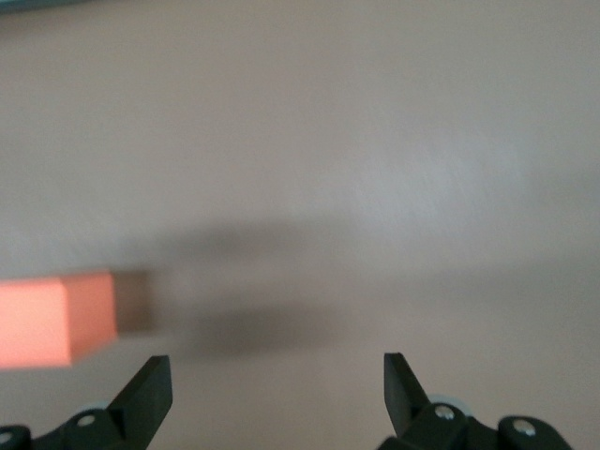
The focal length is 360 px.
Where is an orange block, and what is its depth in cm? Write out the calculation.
Pixel: (54, 319)
Edges: (52, 278), (59, 364)
Size in the image = √((59 − 52)² + (364 − 278)²) = 86 px
Real size ≈ 6.3 cm
Depth = focal length × real size ÷ size in the image = 360 × 6.3 ÷ 86 = 26.4 cm
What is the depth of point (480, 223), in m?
0.306
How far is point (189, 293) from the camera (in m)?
0.320
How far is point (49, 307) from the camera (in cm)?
26.1
